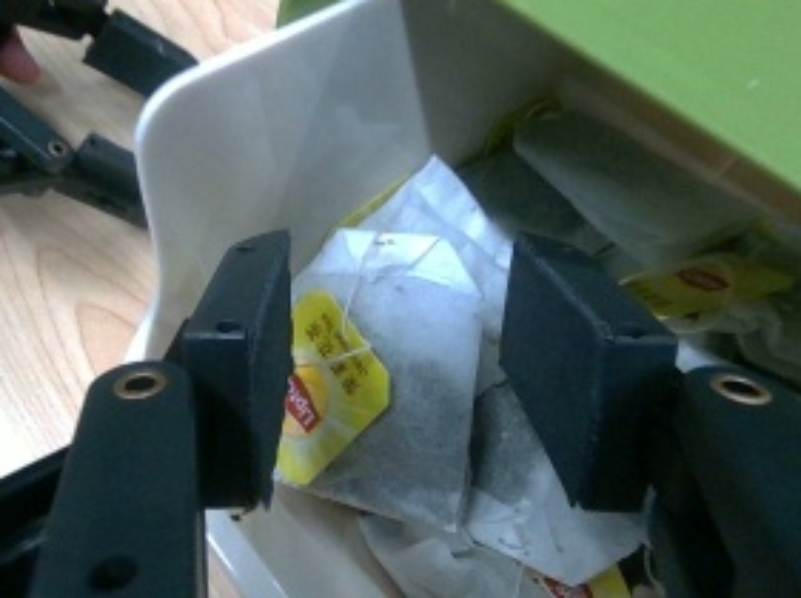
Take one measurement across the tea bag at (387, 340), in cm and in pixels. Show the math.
Real size ≈ 5.3 cm
Opposite edges: (387, 234), (387, 513)
Apparent size = 513 - 234 = 279 px
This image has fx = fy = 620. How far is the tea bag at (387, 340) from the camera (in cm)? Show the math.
Depth = focal length * real size / apparent size = 620 * 5.3 / 279 = 11.8 cm
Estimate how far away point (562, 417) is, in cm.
7.9
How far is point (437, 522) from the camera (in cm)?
11.6
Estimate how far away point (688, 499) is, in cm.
6.6
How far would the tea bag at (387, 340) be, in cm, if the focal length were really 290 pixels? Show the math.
Depth = focal length * real size / apparent size = 290 * 5.3 / 279 = 5.5 cm
